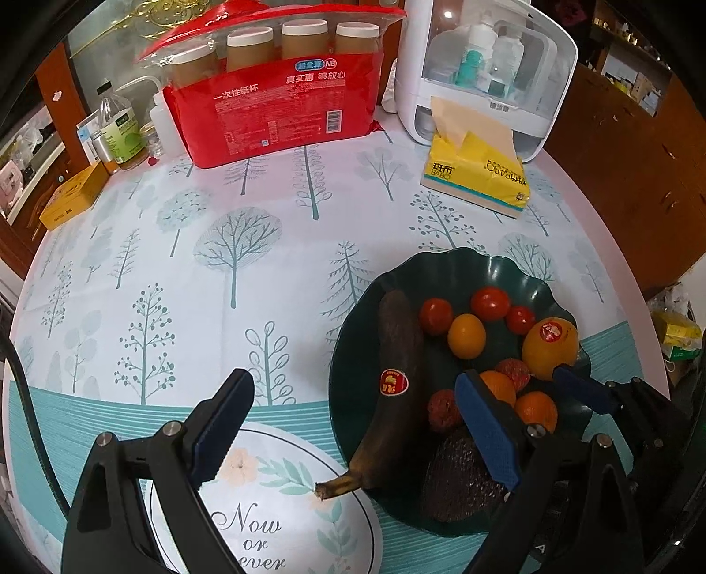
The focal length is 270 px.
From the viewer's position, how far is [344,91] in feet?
0.900

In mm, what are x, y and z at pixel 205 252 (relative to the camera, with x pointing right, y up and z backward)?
(-152, 49, -252)

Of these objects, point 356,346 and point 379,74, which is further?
point 379,74

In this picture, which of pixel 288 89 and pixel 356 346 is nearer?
pixel 356 346

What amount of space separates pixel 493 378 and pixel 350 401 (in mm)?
99

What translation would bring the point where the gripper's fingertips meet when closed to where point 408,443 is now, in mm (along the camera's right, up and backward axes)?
(35, -53, -17)

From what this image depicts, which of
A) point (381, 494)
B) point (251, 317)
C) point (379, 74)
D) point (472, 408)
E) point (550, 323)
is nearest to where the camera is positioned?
point (472, 408)

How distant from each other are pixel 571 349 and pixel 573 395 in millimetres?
44

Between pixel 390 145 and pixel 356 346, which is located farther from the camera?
pixel 390 145

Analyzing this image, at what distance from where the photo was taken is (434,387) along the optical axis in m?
0.192

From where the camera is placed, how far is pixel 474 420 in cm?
8.8

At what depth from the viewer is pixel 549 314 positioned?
20.9cm

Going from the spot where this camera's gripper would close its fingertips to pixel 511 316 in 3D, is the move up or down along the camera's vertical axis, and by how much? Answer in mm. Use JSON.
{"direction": "up", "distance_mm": 20}

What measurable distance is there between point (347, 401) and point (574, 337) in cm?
18.4

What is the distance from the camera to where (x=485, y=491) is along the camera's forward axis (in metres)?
0.120

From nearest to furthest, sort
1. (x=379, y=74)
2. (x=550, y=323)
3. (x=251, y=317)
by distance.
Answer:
(x=550, y=323) < (x=251, y=317) < (x=379, y=74)

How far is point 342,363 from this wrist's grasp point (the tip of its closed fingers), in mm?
53

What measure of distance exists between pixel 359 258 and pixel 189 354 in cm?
17.8

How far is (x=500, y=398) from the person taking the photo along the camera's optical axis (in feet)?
0.500

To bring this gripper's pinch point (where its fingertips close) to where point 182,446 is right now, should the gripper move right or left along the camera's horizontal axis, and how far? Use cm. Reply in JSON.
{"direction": "left", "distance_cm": 5.2}

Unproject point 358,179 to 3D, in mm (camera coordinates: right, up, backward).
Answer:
(8, 146, -309)

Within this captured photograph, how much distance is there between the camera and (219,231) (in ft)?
0.870

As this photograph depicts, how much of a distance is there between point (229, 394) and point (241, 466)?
123 millimetres

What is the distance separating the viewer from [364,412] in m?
0.170

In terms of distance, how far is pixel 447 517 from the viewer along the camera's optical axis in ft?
0.395

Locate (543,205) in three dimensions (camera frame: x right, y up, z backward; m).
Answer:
(0.287, 0.140, -0.315)

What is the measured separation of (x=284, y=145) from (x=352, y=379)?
1.071ft
